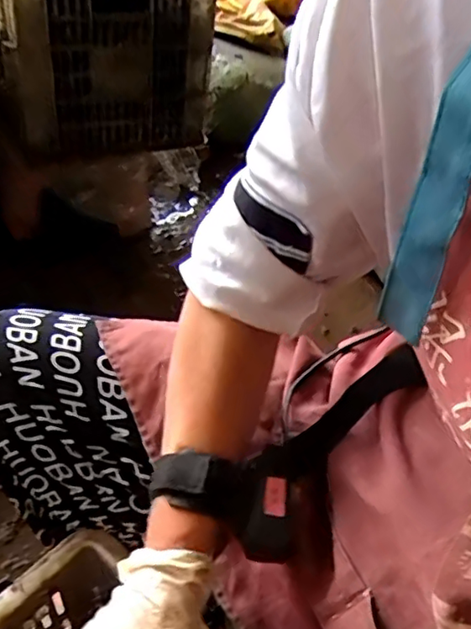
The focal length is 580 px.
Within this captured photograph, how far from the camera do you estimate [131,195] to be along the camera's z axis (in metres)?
1.19

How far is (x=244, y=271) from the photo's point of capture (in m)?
0.35

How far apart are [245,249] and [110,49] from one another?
0.71m

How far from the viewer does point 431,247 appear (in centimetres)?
22.9

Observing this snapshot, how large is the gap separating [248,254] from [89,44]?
693 millimetres

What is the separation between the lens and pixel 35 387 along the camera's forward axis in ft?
1.45

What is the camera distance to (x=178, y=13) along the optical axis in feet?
3.05

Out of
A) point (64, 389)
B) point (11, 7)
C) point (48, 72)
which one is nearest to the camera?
point (64, 389)

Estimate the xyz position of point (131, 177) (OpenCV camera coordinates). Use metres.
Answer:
(-0.203, -0.265, 1.150)

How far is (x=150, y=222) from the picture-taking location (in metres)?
1.28

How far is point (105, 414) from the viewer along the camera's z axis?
44.0 cm

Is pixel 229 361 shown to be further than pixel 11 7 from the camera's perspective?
No

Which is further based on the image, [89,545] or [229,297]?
[89,545]

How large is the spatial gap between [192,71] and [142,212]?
1.064ft

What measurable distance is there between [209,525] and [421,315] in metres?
0.18

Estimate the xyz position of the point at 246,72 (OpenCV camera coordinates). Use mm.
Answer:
(27, -595, 1465)

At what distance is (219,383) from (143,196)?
930 mm

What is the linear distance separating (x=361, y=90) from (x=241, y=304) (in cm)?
14.7

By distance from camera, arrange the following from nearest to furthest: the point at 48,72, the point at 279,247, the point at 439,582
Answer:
the point at 439,582 < the point at 279,247 < the point at 48,72

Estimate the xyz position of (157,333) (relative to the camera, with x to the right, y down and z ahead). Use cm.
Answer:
(-6.4, 1.6, 47.5)

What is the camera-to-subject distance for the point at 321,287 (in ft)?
1.17

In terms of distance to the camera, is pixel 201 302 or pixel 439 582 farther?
pixel 201 302

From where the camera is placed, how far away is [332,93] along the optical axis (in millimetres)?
250
